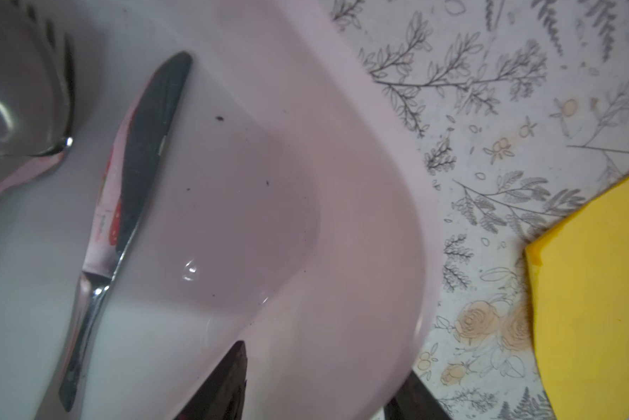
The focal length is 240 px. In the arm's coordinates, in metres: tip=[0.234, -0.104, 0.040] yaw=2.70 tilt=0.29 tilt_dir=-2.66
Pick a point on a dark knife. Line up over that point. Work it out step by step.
Dark knife: at (146, 122)
Going straight down, the gripper lands at: (300, 303)
Offset right in the image ≈ -0.061 m
Offset up in the image ≈ 0.084 m
Image right, in the arm's axes = (cos(yaw), sin(yaw)) = (cos(2.70), sin(2.70)) = (-0.904, 0.427)
Image up, in the arm's axes = (-sin(yaw), cos(yaw)) = (-0.427, -0.904)
Move = offset right * image right + offset up * image up = -0.061 * (-0.904, 0.427) + 0.084 * (-0.427, -0.904) = (0.019, -0.102) m
Target = tip + move = (0.234, -0.104) + (0.019, -0.102) = (0.253, -0.206) m
Length of the move = sqrt(0.019^2 + (-0.102)^2) = 0.104 m
Lined up to begin with (within 0.02 m)? 0.104 >= 0.02, so no
